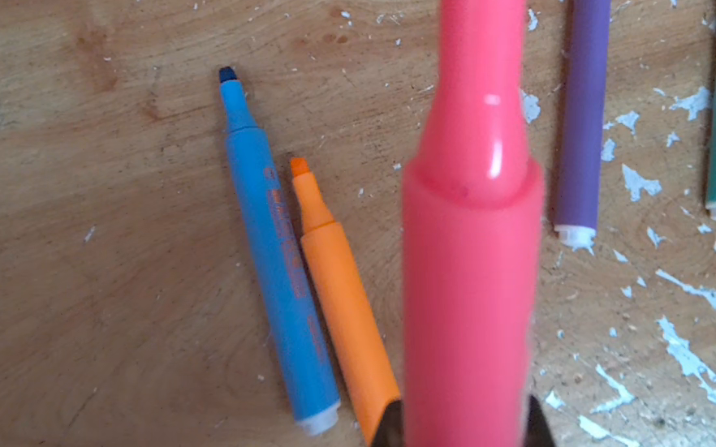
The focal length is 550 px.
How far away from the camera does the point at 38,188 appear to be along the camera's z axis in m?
0.219

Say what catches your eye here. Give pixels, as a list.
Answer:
- pink pen [472, 189]

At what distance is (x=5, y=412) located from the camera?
0.214 meters

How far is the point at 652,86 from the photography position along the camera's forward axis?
0.206 metres

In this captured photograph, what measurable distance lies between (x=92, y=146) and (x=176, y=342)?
2.91 inches

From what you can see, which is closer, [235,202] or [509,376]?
[509,376]

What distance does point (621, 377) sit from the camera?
20.0 centimetres

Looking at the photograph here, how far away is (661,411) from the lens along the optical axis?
198 mm

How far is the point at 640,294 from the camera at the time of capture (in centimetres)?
20.1

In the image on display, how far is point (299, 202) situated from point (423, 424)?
0.142m

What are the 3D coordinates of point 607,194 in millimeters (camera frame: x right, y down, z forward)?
(99, -11, 205)

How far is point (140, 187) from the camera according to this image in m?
0.217

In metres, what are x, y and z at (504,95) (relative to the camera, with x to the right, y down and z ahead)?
(0.014, -0.012, 0.050)

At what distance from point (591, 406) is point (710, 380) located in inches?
1.84

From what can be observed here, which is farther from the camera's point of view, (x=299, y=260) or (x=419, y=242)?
(x=299, y=260)

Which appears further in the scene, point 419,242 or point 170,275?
point 170,275

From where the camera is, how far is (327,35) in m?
0.217
